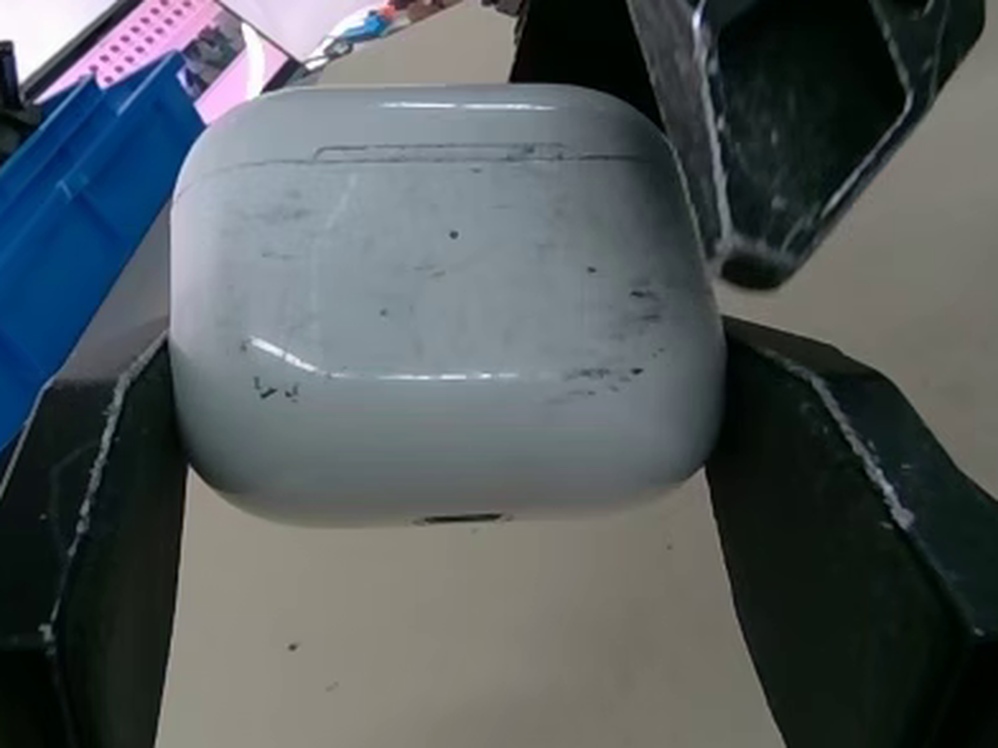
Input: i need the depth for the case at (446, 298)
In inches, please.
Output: Roughly 3.3 in.
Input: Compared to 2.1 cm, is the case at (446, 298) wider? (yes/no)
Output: yes
